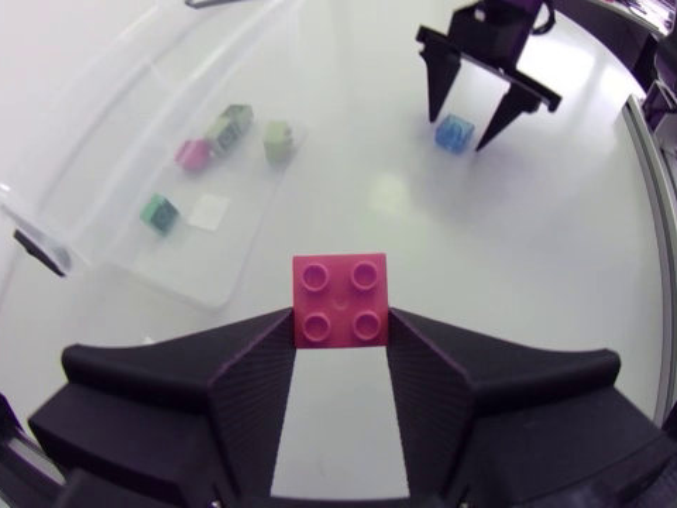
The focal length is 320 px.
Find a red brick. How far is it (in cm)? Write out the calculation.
Pixel: (342, 299)
Edges: (292, 302), (386, 299)
Size in the image = √((386 − 292)² + (302 − 299)²) = 94 px
Physical size ≈ 3.3 cm
Depth = focal length × physical size / size in the image = 320 × 3.3 / 94 = 11.2 cm
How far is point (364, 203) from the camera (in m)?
0.299
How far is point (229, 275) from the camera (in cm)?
27.7
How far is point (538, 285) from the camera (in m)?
0.242
